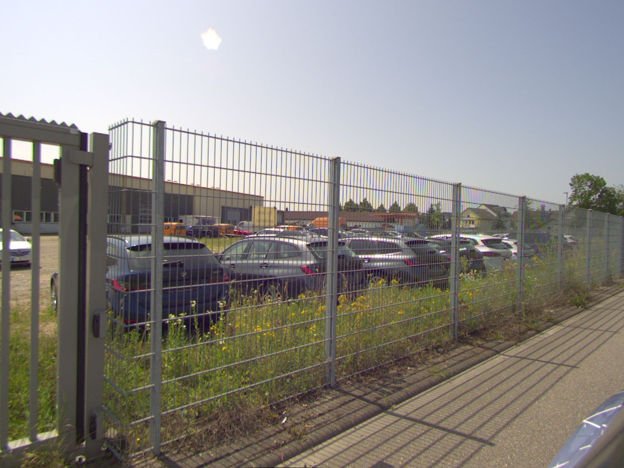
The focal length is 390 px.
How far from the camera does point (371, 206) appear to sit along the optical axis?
399 centimetres

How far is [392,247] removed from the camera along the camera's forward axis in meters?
4.16

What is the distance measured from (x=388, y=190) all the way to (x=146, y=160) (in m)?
2.55

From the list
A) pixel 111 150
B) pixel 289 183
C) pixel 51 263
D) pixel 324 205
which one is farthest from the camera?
pixel 324 205

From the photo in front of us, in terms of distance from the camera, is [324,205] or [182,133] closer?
[182,133]

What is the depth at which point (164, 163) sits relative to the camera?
95.0 inches

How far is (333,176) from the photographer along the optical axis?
11.4ft

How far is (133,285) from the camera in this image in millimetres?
4513

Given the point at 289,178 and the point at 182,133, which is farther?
the point at 289,178

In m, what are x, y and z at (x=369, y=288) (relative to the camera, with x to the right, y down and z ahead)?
(1.11, 1.03, 7.69)

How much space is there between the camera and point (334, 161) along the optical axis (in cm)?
365

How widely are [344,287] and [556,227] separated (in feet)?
16.4

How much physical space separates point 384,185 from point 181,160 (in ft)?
7.78

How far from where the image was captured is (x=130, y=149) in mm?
2335

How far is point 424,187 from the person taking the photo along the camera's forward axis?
15.7 feet

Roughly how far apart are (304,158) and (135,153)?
1.41m

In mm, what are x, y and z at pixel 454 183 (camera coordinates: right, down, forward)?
(1873, -644, 5254)

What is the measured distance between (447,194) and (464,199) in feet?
1.28

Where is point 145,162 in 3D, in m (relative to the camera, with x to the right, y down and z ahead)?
(-1.03, -0.42, 2.32)

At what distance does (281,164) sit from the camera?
3.08 m

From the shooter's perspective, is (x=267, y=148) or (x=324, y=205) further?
(x=324, y=205)

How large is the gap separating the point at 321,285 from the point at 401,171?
108 inches

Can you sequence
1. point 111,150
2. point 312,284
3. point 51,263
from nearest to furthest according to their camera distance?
point 51,263, point 111,150, point 312,284
